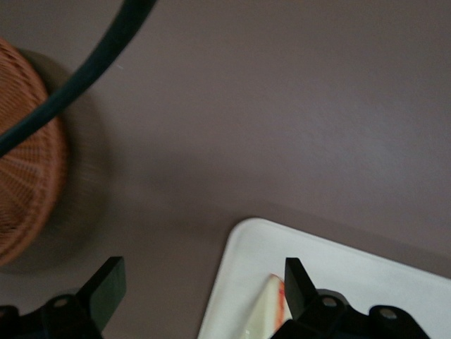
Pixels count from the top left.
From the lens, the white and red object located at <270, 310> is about 32.5 cm away.
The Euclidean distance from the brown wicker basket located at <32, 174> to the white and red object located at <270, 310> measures 33.8 cm.
